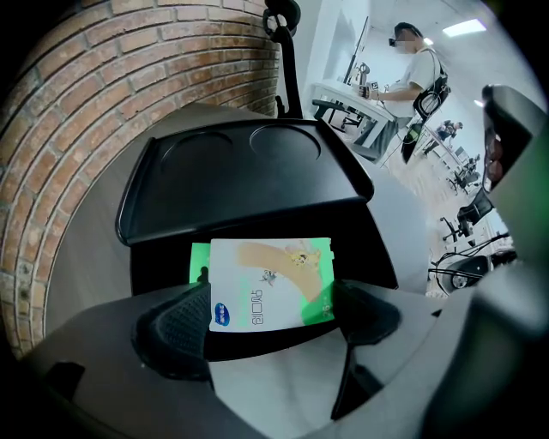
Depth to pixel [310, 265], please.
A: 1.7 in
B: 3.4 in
B
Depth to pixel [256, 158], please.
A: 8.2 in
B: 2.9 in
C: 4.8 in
C
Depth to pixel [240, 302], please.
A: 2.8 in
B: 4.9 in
A
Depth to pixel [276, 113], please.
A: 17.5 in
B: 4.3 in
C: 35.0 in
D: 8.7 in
C
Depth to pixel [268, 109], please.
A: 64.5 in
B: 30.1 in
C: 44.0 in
B
